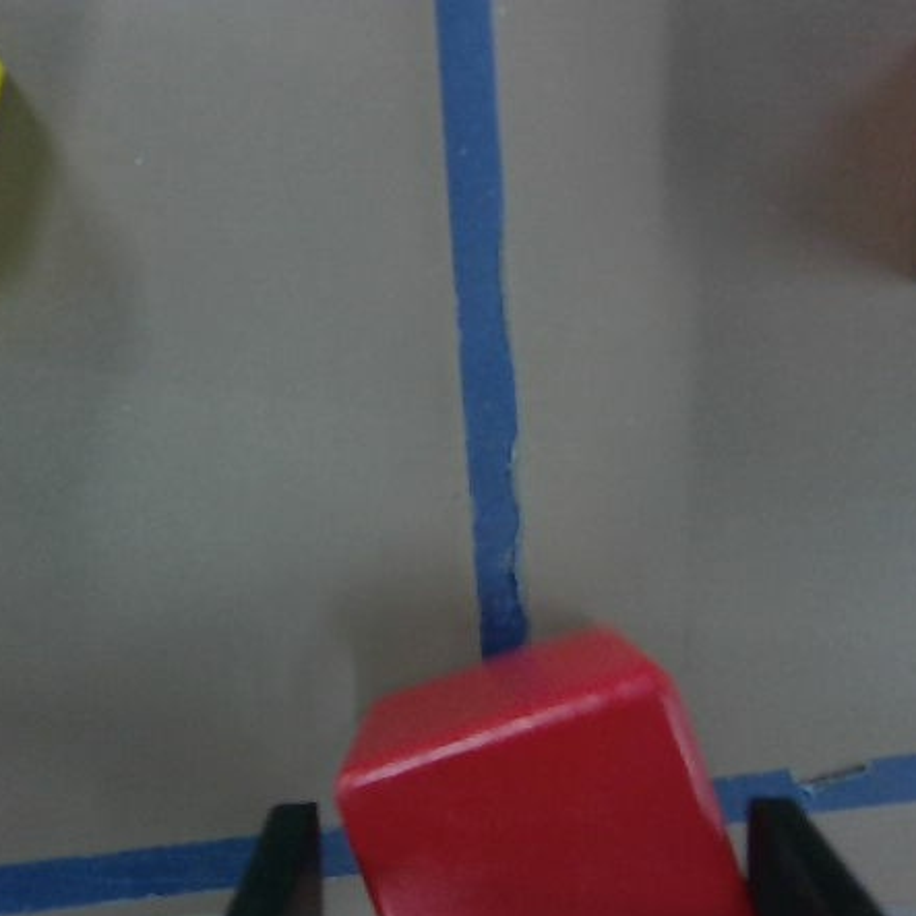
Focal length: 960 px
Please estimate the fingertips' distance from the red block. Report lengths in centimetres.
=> about 3.0 cm
